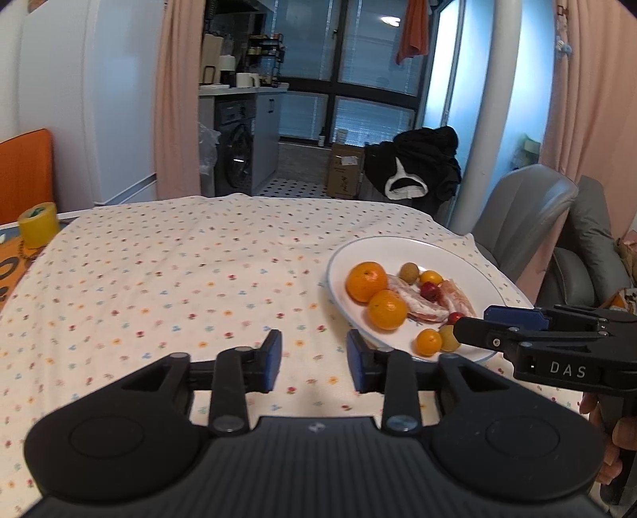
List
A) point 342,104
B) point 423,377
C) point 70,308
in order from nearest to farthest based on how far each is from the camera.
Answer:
point 423,377
point 70,308
point 342,104

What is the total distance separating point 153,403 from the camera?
60 millimetres

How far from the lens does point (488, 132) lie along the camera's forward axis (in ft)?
3.324

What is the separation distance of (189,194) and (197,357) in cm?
117.7

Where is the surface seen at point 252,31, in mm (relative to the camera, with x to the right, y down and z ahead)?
(-594, -2203, 2087)

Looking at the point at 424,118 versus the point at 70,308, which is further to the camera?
the point at 424,118

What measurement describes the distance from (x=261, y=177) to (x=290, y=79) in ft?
3.367

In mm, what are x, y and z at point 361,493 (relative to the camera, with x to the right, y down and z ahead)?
(8, 40, 40)

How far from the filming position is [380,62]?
2173 mm

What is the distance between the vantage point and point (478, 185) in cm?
113.3

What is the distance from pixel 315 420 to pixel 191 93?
1.331 metres

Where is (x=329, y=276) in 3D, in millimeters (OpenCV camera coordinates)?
(14, 10, 293)

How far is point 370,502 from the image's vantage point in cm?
3.8

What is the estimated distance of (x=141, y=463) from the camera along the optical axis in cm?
4.1

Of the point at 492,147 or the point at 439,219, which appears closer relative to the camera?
the point at 492,147

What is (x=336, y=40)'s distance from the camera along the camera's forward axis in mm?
2106

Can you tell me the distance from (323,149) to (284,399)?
265.0cm

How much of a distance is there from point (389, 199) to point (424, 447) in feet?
4.156

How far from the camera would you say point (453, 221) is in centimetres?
128.9

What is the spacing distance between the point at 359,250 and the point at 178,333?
22.2 centimetres

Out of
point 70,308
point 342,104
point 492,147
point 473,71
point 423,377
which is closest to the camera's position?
point 423,377

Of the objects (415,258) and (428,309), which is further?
(415,258)

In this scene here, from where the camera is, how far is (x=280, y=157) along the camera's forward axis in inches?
107.31
